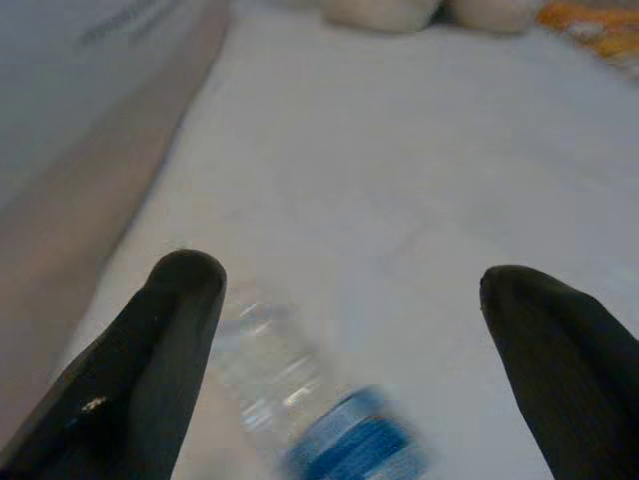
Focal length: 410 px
Depth reading at the bottle at pixel (299, 401) in cm?
Roughly 26.1 cm.
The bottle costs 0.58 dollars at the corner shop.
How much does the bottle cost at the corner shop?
0.58 dollars
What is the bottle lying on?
The bottle is lying on a white surface.
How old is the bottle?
The photo can't show how old the bottle is.
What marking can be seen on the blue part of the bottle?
It has a paler stripe across it.
